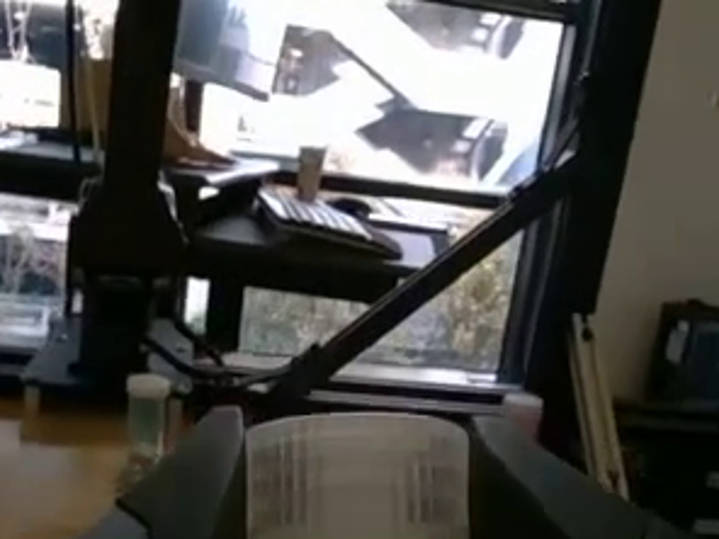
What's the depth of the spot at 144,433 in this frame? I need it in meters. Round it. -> 0.49m
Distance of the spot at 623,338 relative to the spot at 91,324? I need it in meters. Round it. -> 3.12m
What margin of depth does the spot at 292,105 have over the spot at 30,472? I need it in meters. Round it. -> 2.74m
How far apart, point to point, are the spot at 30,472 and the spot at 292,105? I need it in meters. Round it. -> 2.85m
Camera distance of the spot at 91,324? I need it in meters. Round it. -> 0.59m
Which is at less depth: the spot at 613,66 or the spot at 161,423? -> the spot at 161,423
